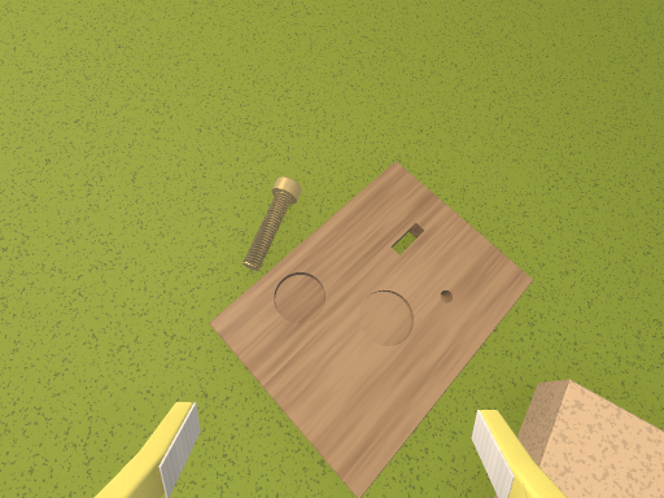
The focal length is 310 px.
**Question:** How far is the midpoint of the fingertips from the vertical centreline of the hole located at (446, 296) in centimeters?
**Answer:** 7.9

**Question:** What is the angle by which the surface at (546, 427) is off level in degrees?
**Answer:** 78

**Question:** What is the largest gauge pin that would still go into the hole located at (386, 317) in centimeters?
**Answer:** 2.7

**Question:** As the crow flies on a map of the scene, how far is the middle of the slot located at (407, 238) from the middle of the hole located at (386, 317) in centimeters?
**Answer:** 4.4

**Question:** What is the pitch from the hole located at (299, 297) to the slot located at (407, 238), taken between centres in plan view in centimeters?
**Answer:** 6.6

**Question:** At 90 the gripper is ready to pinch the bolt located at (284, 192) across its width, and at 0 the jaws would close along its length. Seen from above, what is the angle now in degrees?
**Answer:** 71

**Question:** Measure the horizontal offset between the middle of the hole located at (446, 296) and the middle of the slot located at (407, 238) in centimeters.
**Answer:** 3.6

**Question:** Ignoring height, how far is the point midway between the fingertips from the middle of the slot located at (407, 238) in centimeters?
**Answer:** 9.3

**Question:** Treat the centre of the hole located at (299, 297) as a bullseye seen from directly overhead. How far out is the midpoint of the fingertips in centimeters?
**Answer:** 5.3

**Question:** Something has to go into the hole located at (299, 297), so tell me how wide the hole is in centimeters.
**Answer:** 2.6

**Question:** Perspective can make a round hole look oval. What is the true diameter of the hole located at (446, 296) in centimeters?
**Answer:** 0.7

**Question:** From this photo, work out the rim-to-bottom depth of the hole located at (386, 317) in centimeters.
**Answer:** 0.3

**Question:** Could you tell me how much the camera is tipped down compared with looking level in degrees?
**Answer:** 71

